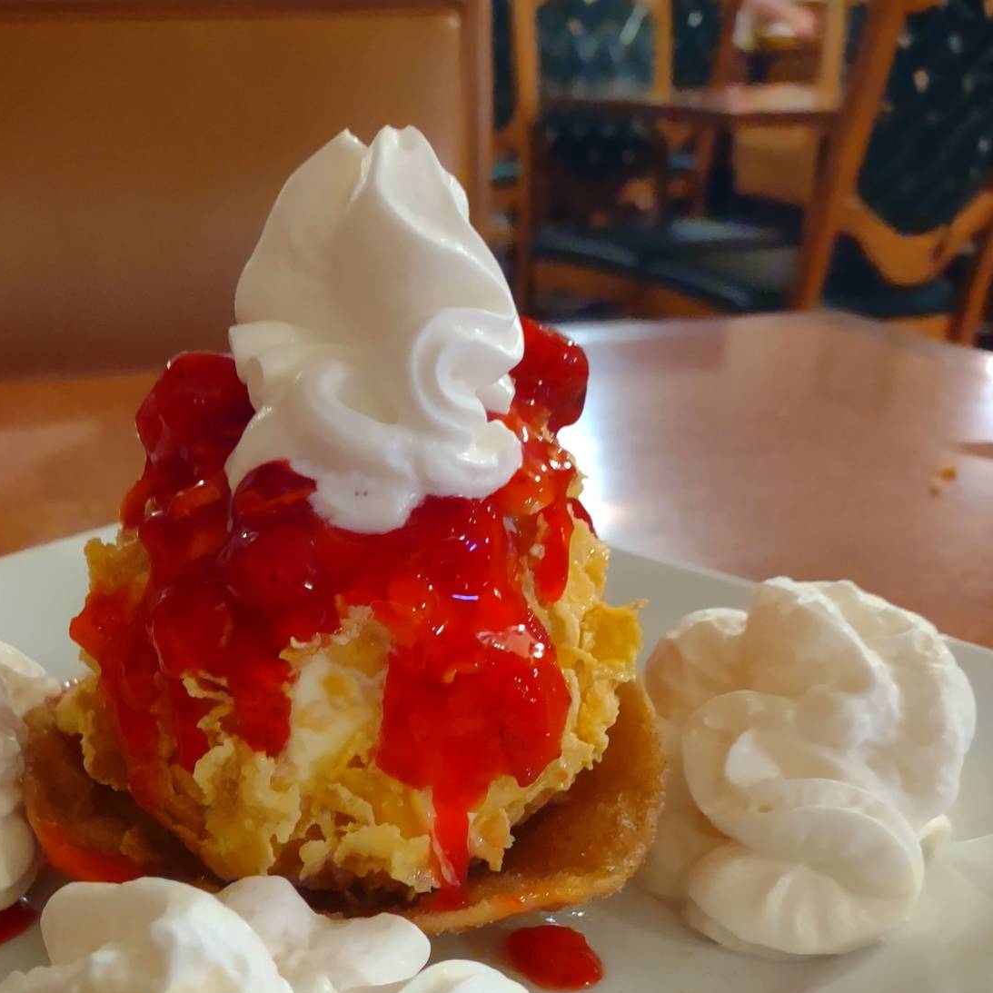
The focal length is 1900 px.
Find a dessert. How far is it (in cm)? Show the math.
Location: (363, 586)
Opposite edges: (352, 135), (369, 906)
Size in pixels = √((369 - 352)² + (906 - 135)²) = 771 px
Physical size ≈ 12.2 cm
Distance = focal length × physical size / size in pixels = 1900 × 12.2 / 771 = 30.1 cm
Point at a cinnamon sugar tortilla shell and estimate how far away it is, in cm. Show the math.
Location: (526, 878)
Opposite edges: (30, 823), (650, 836)
Size in pixels = √((650 - 30)² + (836 - 823)²) = 620 px
Physical size ≈ 10.5 cm
Distance = focal length × physical size / size in pixels = 1900 × 10.5 / 620 = 32.2 cm
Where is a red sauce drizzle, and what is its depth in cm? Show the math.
Location: (328, 570)
Opposite edges: (93, 596), (541, 626)
Size in pixels = √((541 - 93)² + (626 - 596)²) = 449 px
Physical size ≈ 7.1 cm
Distance = focal length × physical size / size in pixels = 1900 × 7.1 / 449 = 30.0 cm
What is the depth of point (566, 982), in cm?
31.0
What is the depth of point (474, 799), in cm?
31.0
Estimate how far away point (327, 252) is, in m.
0.297
